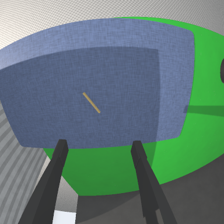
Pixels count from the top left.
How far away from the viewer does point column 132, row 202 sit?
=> approx. 41.9 cm
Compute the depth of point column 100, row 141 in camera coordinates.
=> approx. 28.3 cm
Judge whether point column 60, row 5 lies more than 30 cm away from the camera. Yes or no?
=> yes
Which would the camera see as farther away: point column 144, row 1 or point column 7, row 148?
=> point column 144, row 1
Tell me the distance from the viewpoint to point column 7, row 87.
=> approx. 18.8 cm
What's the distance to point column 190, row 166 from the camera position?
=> approx. 42.7 cm
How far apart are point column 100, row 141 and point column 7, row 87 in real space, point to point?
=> approx. 28.5 cm
